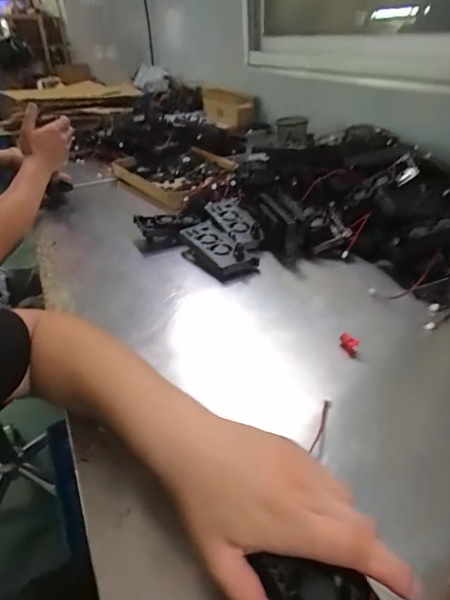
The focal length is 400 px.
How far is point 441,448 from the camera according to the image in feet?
2.02

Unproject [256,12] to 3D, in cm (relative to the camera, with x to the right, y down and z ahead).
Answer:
(10.4, -95.4, 133.0)

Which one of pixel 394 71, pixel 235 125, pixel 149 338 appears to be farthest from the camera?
pixel 235 125

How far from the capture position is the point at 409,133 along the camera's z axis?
101.6cm

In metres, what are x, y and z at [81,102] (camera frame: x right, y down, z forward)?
(-0.579, -0.798, 1.621)

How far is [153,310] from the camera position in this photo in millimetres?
555

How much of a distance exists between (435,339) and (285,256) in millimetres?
263

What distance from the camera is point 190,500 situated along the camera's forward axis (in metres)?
0.26

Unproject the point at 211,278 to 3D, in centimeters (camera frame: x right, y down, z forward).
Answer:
(-2.1, -3.4, 64.0)

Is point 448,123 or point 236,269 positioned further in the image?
point 448,123

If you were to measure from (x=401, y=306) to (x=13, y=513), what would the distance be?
1137 millimetres

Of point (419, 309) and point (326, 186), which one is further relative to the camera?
point (326, 186)

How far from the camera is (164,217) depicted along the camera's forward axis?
0.74 m

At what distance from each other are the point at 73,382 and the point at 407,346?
45.2cm

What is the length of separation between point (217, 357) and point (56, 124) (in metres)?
0.62

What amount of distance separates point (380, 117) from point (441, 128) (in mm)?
174

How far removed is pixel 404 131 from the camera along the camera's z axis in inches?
40.27

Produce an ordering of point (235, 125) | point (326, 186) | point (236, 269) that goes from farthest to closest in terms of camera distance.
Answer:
point (235, 125) → point (326, 186) → point (236, 269)

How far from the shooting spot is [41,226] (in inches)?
33.69

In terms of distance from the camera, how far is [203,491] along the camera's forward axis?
0.26 meters

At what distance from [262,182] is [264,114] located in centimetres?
88.0

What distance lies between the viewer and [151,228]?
28.94 inches

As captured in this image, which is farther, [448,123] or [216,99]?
[216,99]
